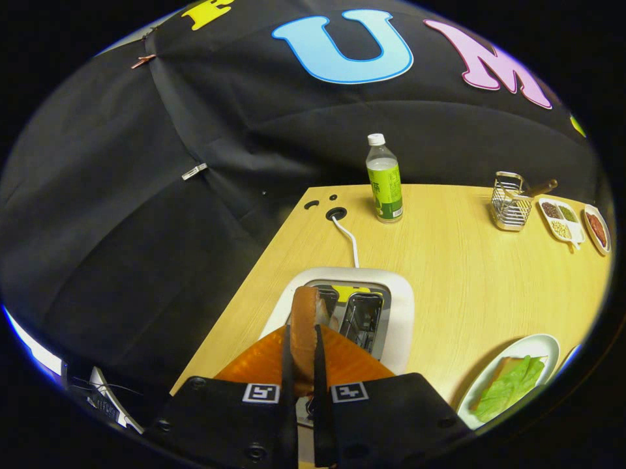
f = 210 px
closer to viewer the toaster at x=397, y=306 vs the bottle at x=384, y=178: the toaster
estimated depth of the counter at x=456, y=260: 31.9 centimetres
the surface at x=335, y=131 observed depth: 53.0 centimetres
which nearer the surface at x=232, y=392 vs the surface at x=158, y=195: the surface at x=232, y=392
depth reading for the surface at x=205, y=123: 61.3 centimetres
